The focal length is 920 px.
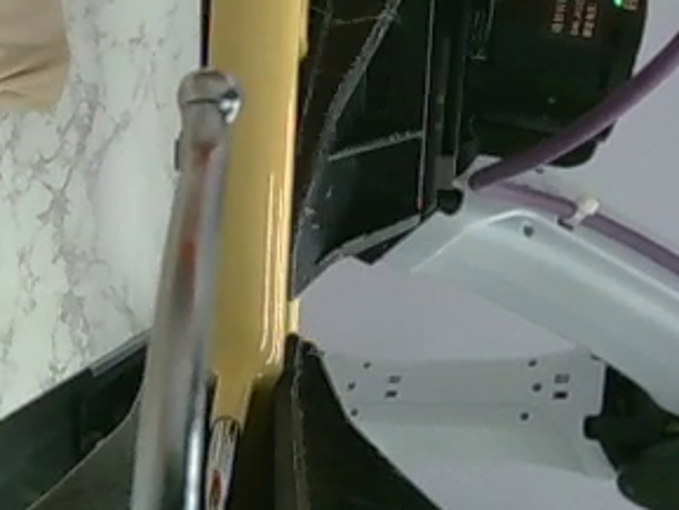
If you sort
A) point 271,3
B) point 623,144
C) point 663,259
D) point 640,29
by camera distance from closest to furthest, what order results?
point 271,3, point 640,29, point 663,259, point 623,144

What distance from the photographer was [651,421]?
1.551 feet

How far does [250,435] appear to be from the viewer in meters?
0.12

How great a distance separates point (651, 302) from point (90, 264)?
0.35m

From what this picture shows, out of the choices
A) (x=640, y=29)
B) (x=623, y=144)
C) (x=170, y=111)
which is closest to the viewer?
(x=640, y=29)

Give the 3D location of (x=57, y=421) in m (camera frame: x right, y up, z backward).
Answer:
(-0.180, -0.106, -0.575)

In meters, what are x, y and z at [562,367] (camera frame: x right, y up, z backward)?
(0.123, -0.063, -0.531)

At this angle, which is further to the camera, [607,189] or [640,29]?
[607,189]

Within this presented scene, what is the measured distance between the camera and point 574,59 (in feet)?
1.00

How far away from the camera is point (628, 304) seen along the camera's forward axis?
1.342 ft

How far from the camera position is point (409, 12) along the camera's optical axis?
8.88 inches

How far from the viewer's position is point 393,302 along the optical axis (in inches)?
37.50

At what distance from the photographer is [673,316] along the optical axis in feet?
1.35

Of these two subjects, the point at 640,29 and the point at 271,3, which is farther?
the point at 640,29

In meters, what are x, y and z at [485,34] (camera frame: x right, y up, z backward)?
(0.047, 0.072, -0.305)

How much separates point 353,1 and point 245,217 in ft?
0.33

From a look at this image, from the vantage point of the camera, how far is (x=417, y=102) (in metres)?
0.23

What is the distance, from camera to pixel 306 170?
0.619ft

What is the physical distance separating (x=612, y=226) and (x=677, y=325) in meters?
0.05

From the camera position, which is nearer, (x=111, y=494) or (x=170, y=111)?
(x=111, y=494)

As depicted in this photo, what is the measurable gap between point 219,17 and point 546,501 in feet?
2.82

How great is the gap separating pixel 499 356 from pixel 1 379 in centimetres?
54.8

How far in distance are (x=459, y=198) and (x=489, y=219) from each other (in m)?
0.02
